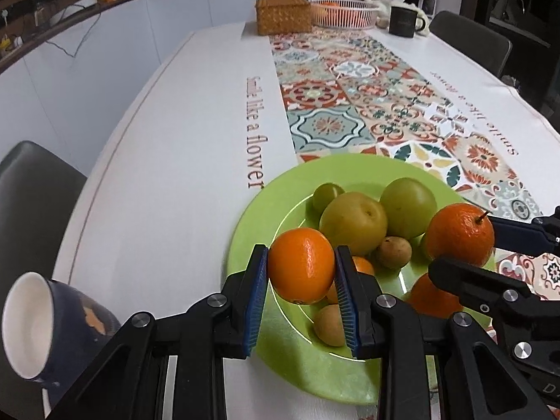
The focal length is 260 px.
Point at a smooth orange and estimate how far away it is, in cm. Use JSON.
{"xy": [301, 265], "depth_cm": 9.8}
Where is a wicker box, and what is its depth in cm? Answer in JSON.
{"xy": [283, 12], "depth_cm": 60.0}
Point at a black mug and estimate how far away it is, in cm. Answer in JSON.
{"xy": [405, 20], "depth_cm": 62.4}
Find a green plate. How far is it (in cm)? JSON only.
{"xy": [258, 220], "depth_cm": 20.7}
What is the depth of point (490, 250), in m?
0.101
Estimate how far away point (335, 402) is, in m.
0.128
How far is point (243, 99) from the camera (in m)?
0.382
